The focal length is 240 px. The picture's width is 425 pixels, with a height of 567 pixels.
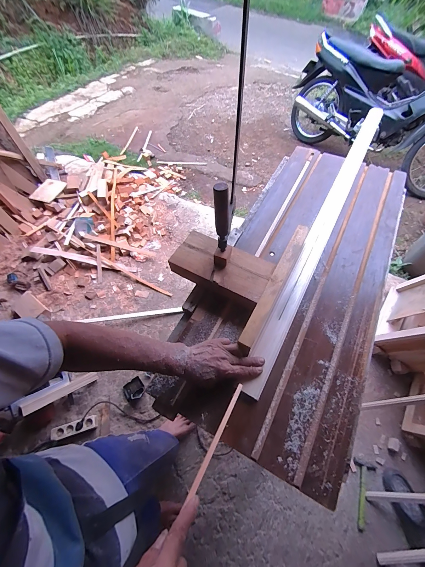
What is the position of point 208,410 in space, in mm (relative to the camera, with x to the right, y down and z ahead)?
(-8, 251, 477)

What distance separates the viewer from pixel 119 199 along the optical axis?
6.167 ft

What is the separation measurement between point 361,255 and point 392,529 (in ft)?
3.591

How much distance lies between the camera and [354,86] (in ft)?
6.854

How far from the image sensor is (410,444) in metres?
1.057

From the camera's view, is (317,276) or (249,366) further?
(317,276)

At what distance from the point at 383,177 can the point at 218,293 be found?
722 millimetres

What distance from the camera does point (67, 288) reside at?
156.2 centimetres

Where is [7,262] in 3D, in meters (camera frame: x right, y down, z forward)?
(-1.383, -0.140, 1.624)

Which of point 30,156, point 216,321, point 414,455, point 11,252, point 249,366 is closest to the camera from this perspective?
point 249,366

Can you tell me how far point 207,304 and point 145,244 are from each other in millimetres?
1286

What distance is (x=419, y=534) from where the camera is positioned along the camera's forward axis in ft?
2.992

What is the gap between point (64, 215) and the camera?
184.8 cm

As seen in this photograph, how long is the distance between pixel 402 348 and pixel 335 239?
827mm

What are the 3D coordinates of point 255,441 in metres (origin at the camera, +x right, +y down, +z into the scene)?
(0.082, 0.296, 0.453)

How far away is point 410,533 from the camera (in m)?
0.923

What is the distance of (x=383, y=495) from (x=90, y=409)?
4.361ft

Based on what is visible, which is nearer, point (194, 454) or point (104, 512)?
point (104, 512)

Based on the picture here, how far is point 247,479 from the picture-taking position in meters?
1.054

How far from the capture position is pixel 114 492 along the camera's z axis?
398mm

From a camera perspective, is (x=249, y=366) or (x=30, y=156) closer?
(x=249, y=366)

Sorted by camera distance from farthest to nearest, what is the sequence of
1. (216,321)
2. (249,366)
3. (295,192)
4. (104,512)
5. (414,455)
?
1. (414,455)
2. (295,192)
3. (216,321)
4. (249,366)
5. (104,512)

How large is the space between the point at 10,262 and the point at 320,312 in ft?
6.364
